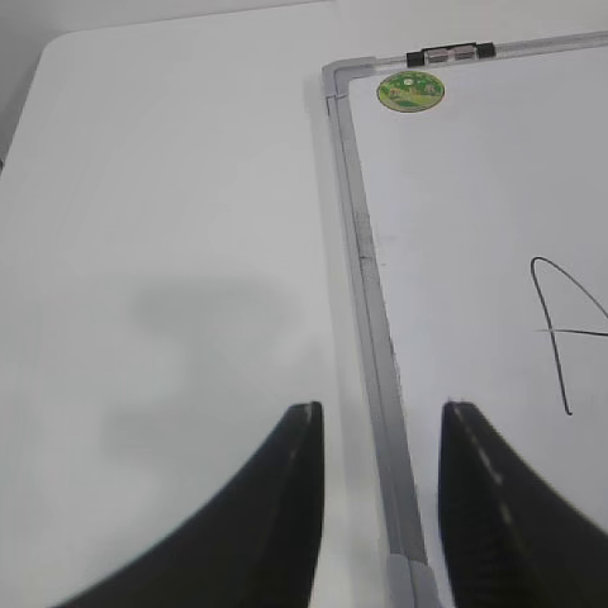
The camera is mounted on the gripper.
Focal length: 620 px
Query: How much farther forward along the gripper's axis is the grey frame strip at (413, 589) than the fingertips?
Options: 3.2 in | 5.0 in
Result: 5.0 in
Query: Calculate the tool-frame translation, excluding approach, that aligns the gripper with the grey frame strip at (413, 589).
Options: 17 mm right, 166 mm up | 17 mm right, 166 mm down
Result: 17 mm right, 166 mm down
